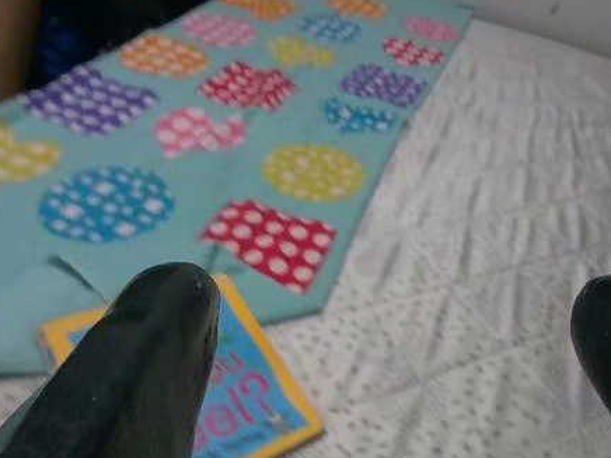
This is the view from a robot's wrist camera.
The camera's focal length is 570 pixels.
1. What distance is there between the flat book at (227, 397) and point (121, 405) in millimeters?
397
2. quick check: the flat book at (227, 397) or point (238, 2) closer to cam?
flat book at (227, 397)
3. Estimate the distance between the camera and point (255, 357). Measure in millimeters.
475
4. For this photo, is point (583, 427) or point (257, 209) closer to the camera?
point (583, 427)
5. how far is point (583, 427) from point (255, 357) in real life
Measure in millimeters.
287
6. Check the photo: how much farther is point (317, 433) than point (121, 405) in millimeters?
366
7. In this picture, how far from the camera is point (304, 413) in millimeters?
439
8. If I drew a straight line from point (257, 209) to point (238, 2), how long would it be in millimeters?
636
